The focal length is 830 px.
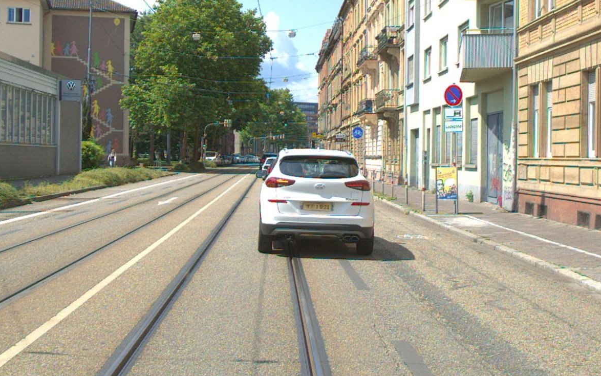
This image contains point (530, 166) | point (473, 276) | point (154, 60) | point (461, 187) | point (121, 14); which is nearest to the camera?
point (473, 276)

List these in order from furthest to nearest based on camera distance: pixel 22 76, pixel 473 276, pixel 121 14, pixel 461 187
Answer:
pixel 121 14 > pixel 22 76 > pixel 461 187 > pixel 473 276

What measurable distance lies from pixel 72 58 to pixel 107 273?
6889 cm

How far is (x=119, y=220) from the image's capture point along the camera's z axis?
1886 cm

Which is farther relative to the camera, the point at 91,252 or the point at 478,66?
the point at 478,66

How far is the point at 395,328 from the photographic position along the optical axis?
7.47 m

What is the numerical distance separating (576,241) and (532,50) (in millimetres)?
8336

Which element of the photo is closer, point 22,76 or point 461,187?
point 461,187

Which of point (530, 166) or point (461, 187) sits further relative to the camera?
point (461, 187)

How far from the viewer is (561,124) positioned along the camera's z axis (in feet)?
66.4

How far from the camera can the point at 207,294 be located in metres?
9.24

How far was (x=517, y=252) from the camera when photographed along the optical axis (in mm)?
14013

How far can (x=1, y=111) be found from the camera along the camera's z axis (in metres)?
39.7

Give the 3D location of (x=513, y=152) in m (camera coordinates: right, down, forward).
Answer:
(6.20, -0.99, 24.06)

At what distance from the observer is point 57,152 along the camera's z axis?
49.8m

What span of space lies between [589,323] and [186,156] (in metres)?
70.4

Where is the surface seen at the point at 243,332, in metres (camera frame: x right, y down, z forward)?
(-0.50, 1.20, 7.27)

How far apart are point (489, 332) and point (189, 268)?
5050mm

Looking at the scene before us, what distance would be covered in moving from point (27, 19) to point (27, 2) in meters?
5.80

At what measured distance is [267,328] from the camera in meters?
7.33

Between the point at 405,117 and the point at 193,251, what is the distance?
31.1 meters

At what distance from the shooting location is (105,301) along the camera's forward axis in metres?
8.45

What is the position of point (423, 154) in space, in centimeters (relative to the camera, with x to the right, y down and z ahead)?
(576, -149, 3873)
